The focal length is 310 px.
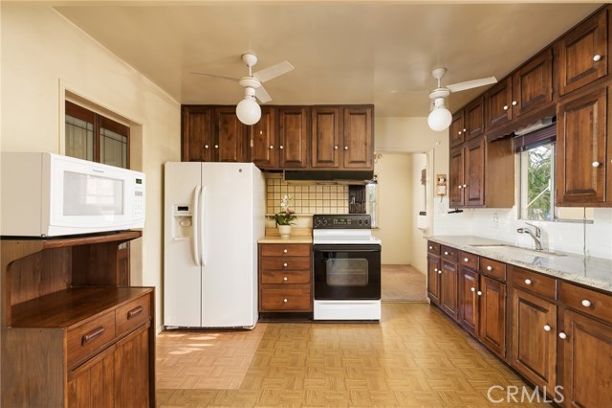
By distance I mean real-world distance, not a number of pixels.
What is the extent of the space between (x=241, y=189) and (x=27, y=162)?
196cm

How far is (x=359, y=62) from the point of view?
2561mm

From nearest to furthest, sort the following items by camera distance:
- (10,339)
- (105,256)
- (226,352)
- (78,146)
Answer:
(10,339) < (105,256) < (78,146) < (226,352)

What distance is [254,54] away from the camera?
2.40m

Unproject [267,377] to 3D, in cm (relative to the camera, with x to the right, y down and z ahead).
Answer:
(-29, 130, 236)

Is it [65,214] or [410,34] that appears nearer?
[65,214]

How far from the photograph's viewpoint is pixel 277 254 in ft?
11.3

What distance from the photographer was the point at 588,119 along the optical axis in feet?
6.34

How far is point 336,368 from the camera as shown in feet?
8.16

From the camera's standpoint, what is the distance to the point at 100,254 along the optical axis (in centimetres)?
186

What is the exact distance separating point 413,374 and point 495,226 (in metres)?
2.01

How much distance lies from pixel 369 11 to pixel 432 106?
3.54 ft

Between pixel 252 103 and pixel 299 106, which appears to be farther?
pixel 299 106

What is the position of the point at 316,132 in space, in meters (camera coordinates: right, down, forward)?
(0.12, -0.83, 3.65)

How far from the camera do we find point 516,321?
2.23m

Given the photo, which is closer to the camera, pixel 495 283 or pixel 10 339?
pixel 10 339

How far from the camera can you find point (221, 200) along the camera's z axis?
3170mm

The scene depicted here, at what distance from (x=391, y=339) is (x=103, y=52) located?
3426 mm

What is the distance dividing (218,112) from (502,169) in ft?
10.3

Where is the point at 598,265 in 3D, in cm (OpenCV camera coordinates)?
(182, 39, 196)

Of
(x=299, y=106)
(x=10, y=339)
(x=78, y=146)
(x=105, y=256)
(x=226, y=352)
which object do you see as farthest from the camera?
(x=299, y=106)

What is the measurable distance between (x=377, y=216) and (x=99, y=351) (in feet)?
19.7

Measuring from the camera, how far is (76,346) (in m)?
1.29
